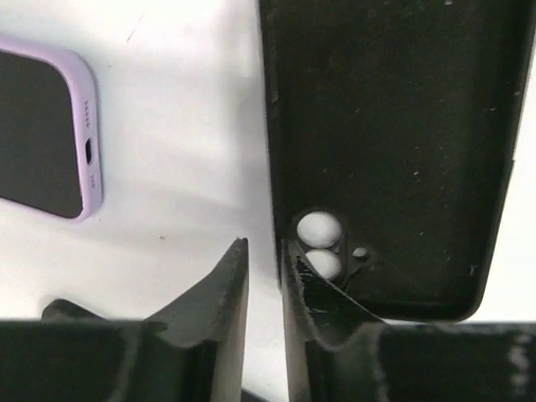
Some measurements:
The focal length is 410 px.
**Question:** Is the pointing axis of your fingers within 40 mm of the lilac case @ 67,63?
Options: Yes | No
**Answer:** No

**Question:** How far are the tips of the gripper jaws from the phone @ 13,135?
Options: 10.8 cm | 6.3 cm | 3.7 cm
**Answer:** 10.8 cm

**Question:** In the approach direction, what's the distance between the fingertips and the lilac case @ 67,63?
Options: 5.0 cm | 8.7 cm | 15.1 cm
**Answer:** 5.0 cm

